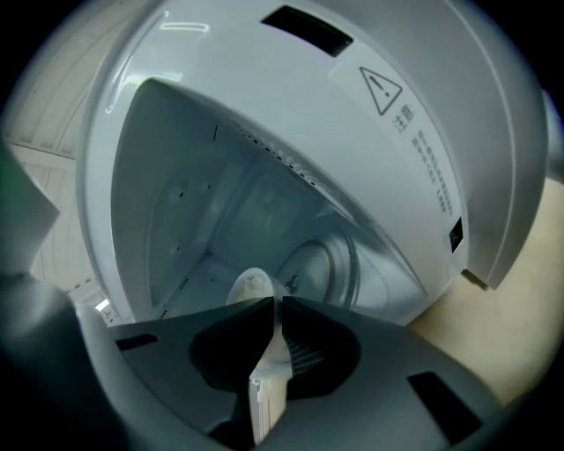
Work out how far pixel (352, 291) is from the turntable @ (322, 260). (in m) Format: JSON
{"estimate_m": 0.074}
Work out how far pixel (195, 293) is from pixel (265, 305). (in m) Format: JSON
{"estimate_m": 0.246}
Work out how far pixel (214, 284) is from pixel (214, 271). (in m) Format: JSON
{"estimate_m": 0.038}
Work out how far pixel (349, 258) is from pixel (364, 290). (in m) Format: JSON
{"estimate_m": 0.044}
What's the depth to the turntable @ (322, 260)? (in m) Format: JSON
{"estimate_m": 0.194}
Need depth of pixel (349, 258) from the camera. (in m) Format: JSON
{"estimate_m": 0.149}
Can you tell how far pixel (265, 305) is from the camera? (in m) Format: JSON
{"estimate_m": 0.088}
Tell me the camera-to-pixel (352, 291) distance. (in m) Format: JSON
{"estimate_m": 0.123}
